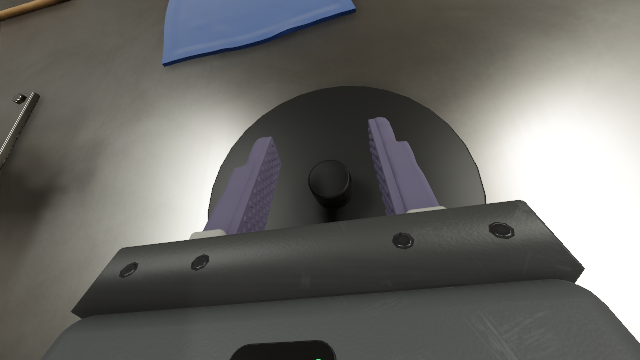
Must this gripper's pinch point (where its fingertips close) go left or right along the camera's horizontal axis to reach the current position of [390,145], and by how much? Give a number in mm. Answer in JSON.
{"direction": "right", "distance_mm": 30}

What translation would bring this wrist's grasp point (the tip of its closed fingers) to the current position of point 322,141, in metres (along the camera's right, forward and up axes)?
(0.001, 0.051, 0.009)

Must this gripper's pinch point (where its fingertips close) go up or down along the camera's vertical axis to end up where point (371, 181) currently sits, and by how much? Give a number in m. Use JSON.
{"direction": "down", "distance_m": 0.023}

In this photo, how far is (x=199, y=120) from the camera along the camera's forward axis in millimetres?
254

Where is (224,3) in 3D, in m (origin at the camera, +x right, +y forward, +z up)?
(-0.119, 0.323, 0.221)

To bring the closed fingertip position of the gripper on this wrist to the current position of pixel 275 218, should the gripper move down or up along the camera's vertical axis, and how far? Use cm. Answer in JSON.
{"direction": "down", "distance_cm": 4.9}

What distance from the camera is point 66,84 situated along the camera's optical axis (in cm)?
32.2

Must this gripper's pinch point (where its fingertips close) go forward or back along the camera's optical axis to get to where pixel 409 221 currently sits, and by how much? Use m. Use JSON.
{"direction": "back", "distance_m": 0.088}

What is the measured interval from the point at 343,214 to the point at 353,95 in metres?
0.103

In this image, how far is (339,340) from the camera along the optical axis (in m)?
0.044

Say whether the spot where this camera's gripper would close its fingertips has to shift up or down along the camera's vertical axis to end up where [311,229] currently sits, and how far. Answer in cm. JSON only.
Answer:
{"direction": "down", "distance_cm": 3.4}

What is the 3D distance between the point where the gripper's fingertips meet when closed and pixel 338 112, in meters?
0.070

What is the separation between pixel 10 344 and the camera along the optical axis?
0.195 metres

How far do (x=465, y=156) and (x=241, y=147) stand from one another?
16.9 centimetres

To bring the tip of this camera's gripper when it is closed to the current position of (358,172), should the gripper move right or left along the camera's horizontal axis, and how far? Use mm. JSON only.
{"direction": "right", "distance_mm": 26}

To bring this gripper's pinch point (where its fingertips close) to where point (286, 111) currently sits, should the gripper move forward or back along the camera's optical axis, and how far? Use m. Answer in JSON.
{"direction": "forward", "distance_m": 0.071}

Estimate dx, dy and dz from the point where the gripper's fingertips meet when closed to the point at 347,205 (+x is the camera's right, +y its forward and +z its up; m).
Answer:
(0.018, 0.026, -0.039)

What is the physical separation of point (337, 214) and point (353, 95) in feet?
0.338

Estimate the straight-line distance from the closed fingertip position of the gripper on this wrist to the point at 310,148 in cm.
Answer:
5.2

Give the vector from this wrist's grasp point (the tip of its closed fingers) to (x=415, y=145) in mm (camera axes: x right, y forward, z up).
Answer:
(68, 35, 3)
